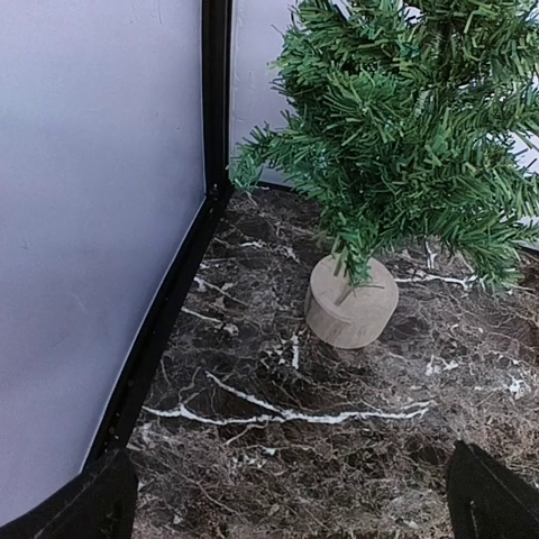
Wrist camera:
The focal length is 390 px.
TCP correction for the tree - right: 0.07 m / up: 0.10 m
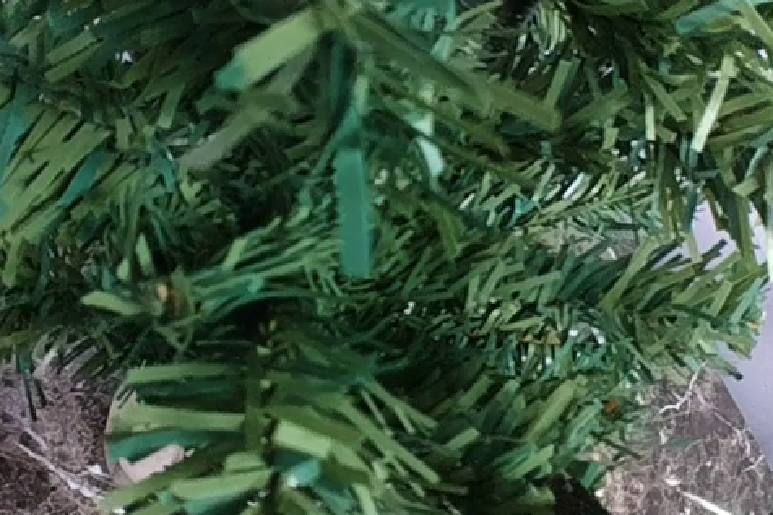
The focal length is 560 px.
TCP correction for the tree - left: 0.01 m / up: 0.08 m
